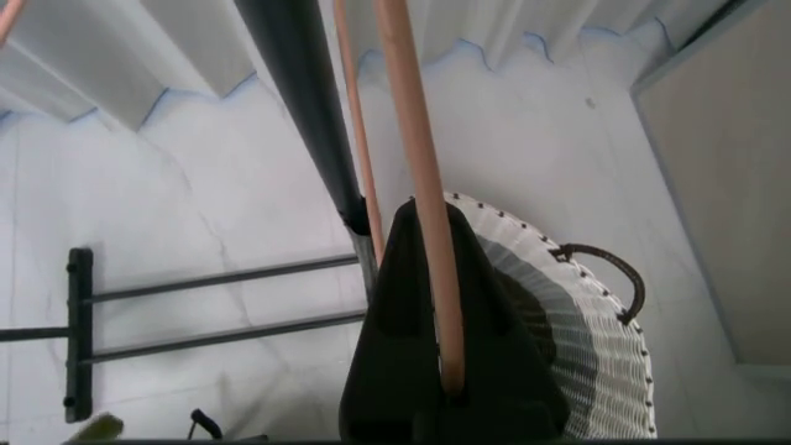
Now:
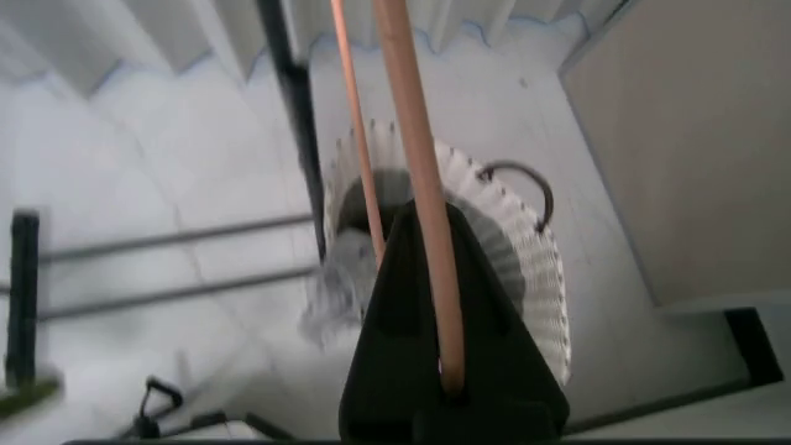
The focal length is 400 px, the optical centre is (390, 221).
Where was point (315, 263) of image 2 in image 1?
[363, 307]
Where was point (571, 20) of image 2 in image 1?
[649, 29]
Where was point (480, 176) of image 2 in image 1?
[555, 255]
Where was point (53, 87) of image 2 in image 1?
[103, 121]
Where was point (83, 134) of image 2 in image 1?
[132, 167]
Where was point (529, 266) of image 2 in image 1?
[604, 346]
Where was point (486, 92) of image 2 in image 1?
[548, 114]
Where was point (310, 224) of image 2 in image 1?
[357, 264]
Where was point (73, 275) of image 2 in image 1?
[125, 313]
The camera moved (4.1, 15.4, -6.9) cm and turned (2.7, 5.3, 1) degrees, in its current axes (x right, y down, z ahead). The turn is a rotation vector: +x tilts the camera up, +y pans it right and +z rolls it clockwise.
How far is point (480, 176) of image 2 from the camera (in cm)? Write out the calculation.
Same point in image 1: (555, 255)
Lens distortion: small
Without the rotation = (555, 255) rotated by (-2.7, -5.3, -1) degrees = (515, 270)
Shift in y = 270 - 176 = 94 px
Pixels from centre = 270 - 221 = 49 px
Depth = (focal length × move down - pixels from centre × move ahead) / shift = (400 × 15.4 - 49 × (-6.9)) / 94 = (6160 - (-338.1)) / 94 = 6498.1 / 94 = 69.1 cm
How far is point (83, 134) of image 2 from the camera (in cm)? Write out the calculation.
Same point in image 1: (132, 167)
Lens distortion: small
Without the rotation = (132, 167) rotated by (-2.7, -5.3, -1) degrees = (77, 188)
Shift in y = 188 - 134 = 54 px
Pixels from centre = 188 - 221 = -33 px
Depth = (focal length × move down - pixels from centre × move ahead) / shift = (400 × 15.4 - (-33) × (-6.9)) / 54 = (6160 - 227.7) / 54 = 5932.3 / 54 = 109.9 cm
